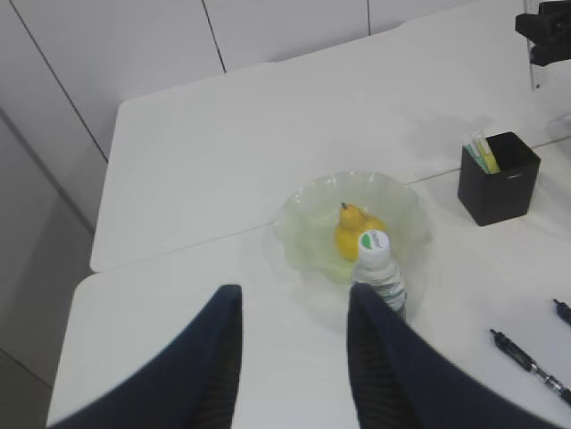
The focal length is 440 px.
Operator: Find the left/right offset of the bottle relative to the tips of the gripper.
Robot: right: 0.087 meters
